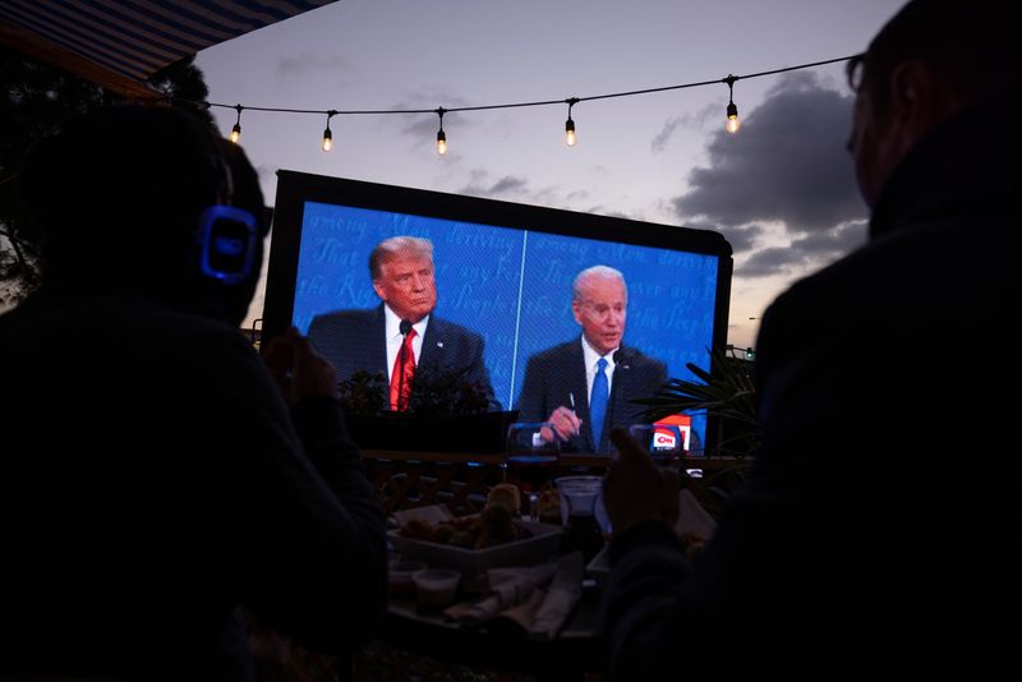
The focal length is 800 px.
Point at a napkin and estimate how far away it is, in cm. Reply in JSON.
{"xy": [502, 593], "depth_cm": 108.2}
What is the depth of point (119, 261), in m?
1.015
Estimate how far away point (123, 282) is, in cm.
101.4
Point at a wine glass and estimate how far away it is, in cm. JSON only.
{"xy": [532, 457], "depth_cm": 133.9}
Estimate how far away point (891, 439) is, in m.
0.799
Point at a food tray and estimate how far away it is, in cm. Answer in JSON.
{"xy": [486, 556], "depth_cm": 116.2}
